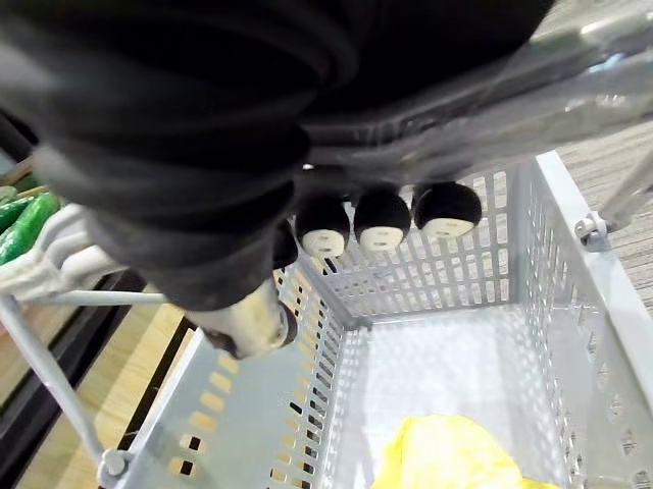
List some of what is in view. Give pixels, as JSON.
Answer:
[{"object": "cabbage", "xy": [449, 456]}]

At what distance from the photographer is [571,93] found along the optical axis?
0.063 meters

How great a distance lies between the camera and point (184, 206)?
55 millimetres

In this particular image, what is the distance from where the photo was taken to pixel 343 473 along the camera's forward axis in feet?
1.012

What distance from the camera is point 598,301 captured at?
12.8 centimetres

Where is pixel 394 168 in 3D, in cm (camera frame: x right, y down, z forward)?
(2.2, -2.6, 8.9)

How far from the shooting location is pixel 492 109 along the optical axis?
69 mm

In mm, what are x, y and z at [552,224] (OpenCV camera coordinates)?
(135, -18, 178)

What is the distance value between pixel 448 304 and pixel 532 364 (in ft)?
0.325

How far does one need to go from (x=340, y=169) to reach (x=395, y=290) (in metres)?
0.296

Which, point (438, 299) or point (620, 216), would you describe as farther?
point (438, 299)

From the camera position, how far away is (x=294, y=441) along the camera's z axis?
296 millimetres

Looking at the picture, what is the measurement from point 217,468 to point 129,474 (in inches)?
2.39

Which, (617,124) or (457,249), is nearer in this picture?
(617,124)

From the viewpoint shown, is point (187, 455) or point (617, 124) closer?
point (617, 124)

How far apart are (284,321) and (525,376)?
0.969 feet

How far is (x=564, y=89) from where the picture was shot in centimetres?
6.3

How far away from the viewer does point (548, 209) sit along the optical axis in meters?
0.181
